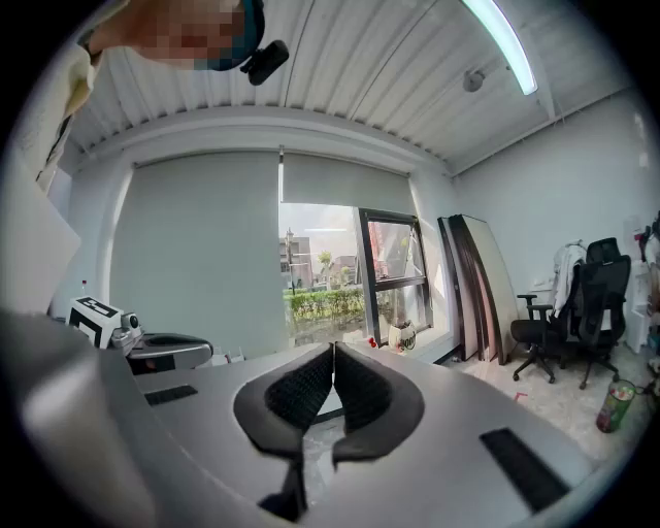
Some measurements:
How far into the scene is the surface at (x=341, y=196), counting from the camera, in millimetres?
1629 mm or so.
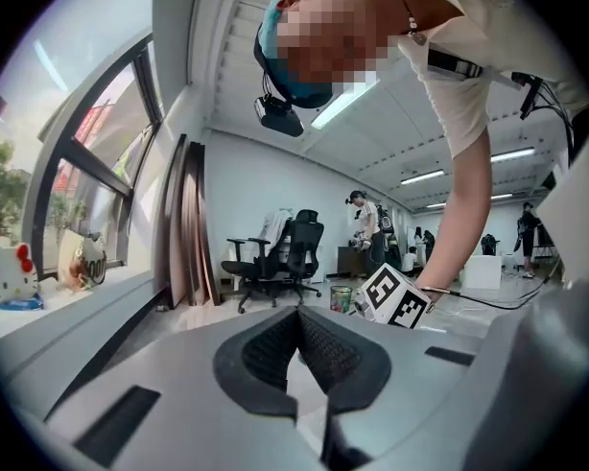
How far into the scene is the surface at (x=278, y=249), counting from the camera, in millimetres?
1771 mm or so.
